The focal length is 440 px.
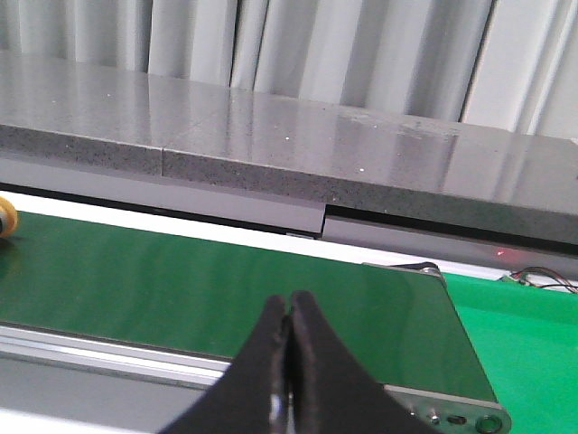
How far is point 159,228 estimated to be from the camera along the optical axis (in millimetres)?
578

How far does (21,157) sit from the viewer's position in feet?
1.988

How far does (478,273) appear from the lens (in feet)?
1.898

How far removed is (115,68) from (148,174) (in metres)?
0.629

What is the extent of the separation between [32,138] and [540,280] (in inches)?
26.62

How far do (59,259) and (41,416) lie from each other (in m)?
0.113

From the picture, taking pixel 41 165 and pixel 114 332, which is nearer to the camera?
pixel 114 332

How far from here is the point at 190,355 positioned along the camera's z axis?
28.1 cm

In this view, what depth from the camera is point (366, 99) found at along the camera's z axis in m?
1.131

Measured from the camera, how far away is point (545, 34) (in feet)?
3.292

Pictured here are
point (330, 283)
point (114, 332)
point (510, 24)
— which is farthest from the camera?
point (510, 24)

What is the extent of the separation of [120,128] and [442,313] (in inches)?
19.02

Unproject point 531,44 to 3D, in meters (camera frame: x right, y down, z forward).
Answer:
(0.556, -0.366, 1.016)

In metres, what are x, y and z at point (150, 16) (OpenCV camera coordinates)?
(-0.332, -0.464, 1.098)

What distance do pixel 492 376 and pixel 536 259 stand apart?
25.9 cm

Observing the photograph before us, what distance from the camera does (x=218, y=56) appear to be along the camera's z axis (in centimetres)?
108.4

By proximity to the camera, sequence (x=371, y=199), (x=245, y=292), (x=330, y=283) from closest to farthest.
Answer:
(x=245, y=292) < (x=330, y=283) < (x=371, y=199)

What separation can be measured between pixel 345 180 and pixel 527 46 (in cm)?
73.6

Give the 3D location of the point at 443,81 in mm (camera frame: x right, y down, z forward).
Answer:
(381, -301, 1081)

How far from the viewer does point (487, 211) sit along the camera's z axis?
0.560 meters

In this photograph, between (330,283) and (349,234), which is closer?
(330,283)

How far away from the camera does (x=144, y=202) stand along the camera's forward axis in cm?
61.3

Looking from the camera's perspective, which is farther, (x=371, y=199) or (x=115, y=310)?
(x=371, y=199)
